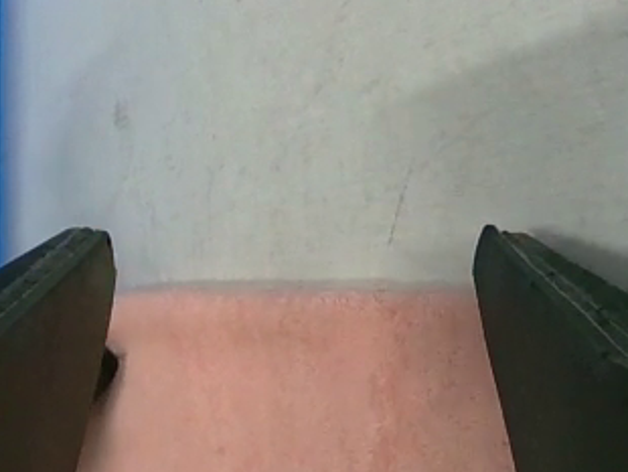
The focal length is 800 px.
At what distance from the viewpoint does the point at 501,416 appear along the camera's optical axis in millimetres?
160

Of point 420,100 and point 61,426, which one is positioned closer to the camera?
point 61,426

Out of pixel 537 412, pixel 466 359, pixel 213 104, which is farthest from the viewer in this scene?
pixel 213 104

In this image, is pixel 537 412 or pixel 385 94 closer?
pixel 537 412

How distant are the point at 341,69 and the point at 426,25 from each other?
3.3 cm

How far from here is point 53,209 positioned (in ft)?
1.347

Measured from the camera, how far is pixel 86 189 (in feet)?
1.206

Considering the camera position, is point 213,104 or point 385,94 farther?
point 213,104

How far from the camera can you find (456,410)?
17.0cm

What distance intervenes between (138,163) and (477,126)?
183 mm

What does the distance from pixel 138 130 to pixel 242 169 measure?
8.8 cm

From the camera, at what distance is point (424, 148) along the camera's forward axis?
7.01 inches

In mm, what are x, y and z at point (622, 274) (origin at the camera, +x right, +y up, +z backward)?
(52, -6, -138)

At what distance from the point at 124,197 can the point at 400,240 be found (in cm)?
17.4

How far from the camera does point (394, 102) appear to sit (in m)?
0.187

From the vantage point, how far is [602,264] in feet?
0.463

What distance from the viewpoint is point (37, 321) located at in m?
0.111

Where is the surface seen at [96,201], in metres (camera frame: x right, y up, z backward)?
(-0.098, 0.016, -0.357)

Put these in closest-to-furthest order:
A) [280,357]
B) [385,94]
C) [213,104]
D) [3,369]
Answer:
[3,369]
[385,94]
[280,357]
[213,104]

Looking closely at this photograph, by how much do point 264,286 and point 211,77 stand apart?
0.250 feet

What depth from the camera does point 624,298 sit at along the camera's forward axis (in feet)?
0.344

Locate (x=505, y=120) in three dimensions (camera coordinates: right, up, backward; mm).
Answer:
(38, 23, -158)

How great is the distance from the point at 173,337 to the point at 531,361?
18.2 cm
